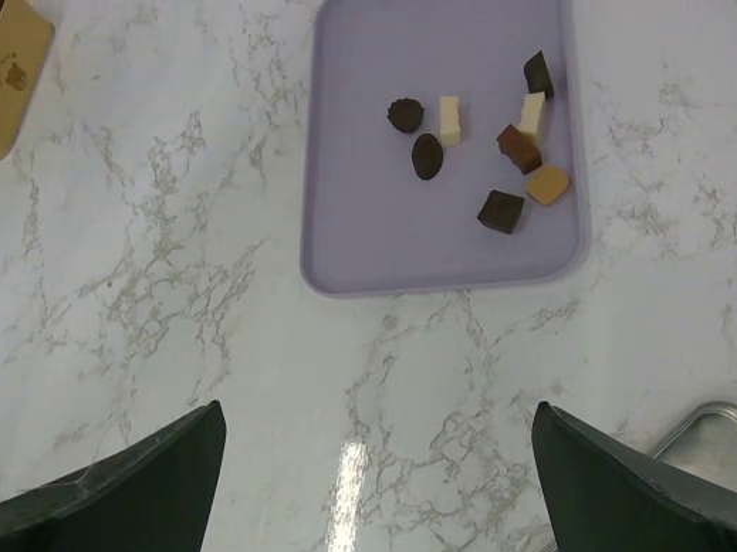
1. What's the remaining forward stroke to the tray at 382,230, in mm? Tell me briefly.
About 283mm.
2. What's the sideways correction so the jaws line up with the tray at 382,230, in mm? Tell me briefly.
Approximately 4mm right.
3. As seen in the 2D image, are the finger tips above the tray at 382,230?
No.
